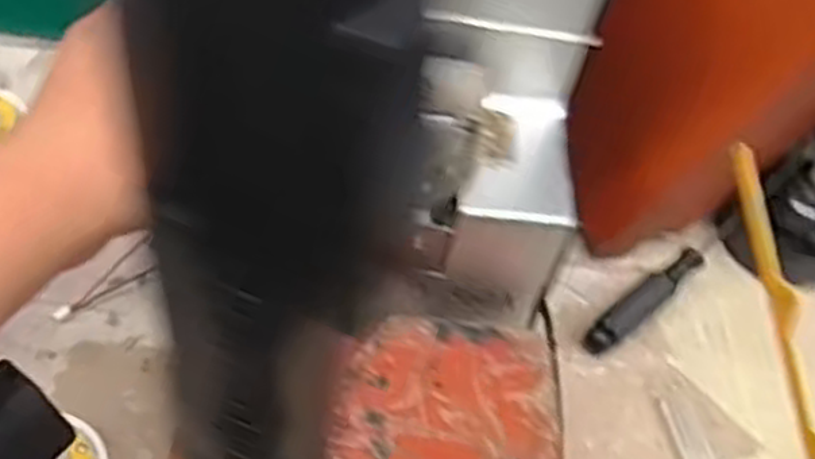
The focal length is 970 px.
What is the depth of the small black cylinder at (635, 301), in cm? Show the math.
Edge pixels: (585, 350), (701, 252)
Physical size ≈ 6.1 cm
Size in pixels = √((701 − 585)² + (350 − 252)²) = 152 px
Depth = focal length × physical size / size in pixels = 970 × 6.1 / 152 = 38.9 cm
